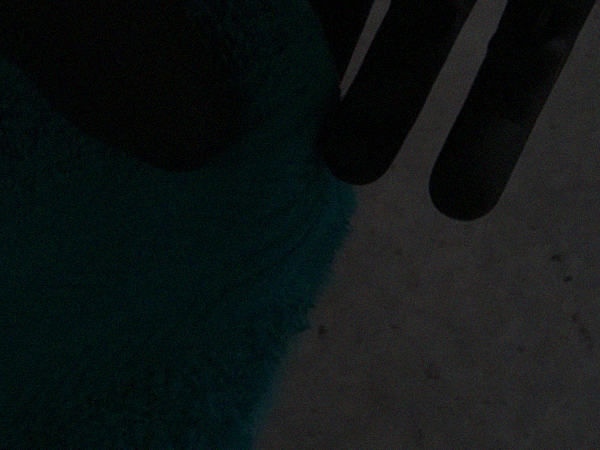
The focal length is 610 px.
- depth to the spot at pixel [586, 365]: 0.60 metres
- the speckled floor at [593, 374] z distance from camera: 0.60 metres
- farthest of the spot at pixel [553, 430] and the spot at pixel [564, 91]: The spot at pixel [564, 91]
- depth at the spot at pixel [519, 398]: 0.58 metres
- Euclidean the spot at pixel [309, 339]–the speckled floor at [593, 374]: 0.29 metres
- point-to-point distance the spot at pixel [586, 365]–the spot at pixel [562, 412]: 0.06 metres
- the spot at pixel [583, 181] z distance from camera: 0.66 metres
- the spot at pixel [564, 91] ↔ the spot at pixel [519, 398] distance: 0.34 metres
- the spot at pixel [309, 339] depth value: 0.53 metres
